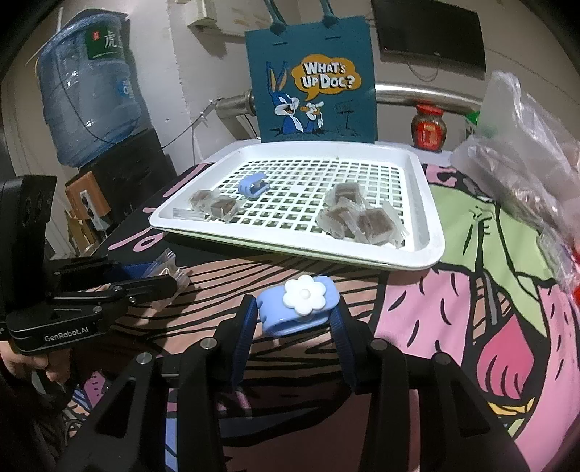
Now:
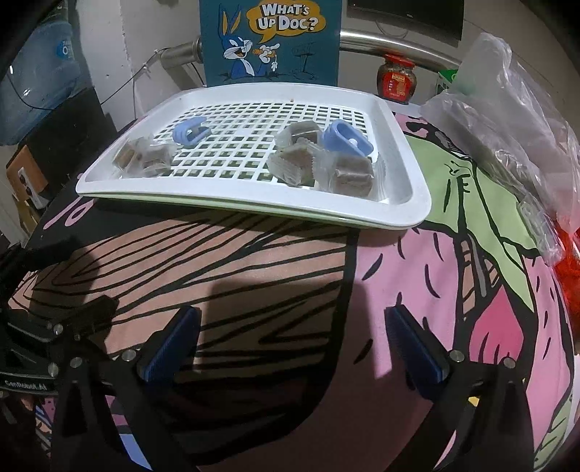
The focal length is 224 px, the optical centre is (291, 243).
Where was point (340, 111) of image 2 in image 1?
[378, 167]
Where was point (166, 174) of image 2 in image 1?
[233, 221]
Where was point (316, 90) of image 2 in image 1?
[357, 148]
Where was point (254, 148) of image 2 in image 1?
[307, 204]
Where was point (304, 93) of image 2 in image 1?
[347, 151]
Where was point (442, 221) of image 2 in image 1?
[460, 262]
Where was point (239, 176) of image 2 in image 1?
[296, 228]
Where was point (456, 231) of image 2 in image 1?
[472, 270]
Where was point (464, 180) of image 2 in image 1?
[485, 223]
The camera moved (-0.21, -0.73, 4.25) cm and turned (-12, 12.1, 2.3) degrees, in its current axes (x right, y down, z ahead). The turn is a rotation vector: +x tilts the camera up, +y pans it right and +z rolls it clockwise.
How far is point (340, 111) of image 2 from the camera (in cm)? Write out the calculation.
Same point in image 1: (378, 167)
Lens distortion: too large to triangulate
Depth by eye ≈ 25.2 cm
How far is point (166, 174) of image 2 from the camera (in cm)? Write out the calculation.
Same point in image 1: (233, 221)
Lens distortion: too large to triangulate
Depth by eye ≈ 17.0 cm
